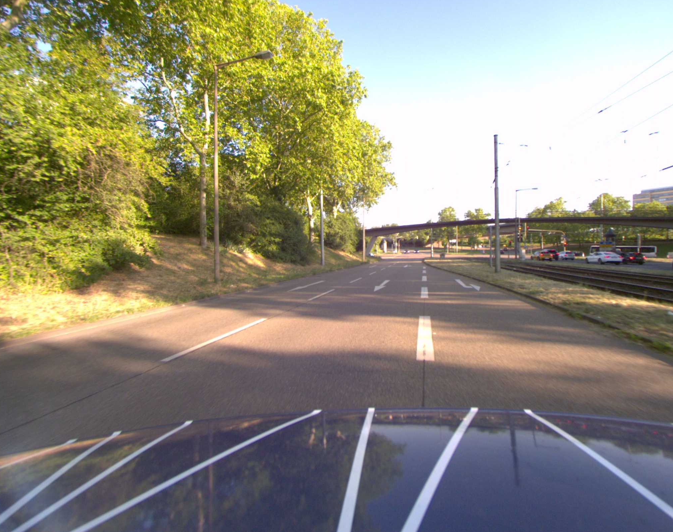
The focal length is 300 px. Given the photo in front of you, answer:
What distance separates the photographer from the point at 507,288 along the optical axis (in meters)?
11.4

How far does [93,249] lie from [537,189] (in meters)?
46.6

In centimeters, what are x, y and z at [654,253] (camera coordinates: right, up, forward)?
(7719, 287, 6474)

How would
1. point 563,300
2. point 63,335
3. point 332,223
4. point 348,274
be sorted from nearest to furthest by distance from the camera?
point 63,335 → point 563,300 → point 348,274 → point 332,223

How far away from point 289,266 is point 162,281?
40.7 ft

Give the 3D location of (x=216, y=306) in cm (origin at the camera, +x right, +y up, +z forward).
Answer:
(-395, -137, 1095)

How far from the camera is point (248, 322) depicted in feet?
26.8

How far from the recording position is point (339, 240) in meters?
45.6

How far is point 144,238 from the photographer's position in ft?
45.9

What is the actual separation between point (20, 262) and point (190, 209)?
579 inches

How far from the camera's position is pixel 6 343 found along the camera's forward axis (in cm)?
683

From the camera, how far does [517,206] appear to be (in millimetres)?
40142

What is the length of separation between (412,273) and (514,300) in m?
13.9

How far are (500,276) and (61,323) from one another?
56.6 ft

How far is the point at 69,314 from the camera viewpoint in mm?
9249

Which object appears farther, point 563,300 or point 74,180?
point 74,180

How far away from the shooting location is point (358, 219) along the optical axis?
50.6 m

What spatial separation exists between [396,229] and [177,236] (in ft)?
135

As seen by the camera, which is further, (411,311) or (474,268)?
(474,268)

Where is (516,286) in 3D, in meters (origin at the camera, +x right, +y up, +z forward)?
(7.23, -0.83, 11.38)

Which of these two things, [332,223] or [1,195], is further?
[332,223]

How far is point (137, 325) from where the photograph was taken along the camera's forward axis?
8.52m

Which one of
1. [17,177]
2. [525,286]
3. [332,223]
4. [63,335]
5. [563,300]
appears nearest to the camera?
[63,335]
